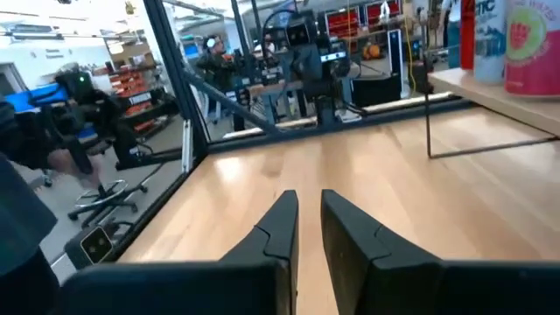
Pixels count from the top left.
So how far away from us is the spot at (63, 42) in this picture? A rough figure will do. roughly 151 in
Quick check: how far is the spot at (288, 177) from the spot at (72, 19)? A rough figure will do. roughly 188 in
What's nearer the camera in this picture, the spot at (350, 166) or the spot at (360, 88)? the spot at (350, 166)
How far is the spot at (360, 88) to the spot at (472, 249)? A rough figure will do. roughly 106 in
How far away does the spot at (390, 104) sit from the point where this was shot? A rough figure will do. roughly 33 in
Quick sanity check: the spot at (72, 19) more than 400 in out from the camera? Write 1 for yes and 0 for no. 0
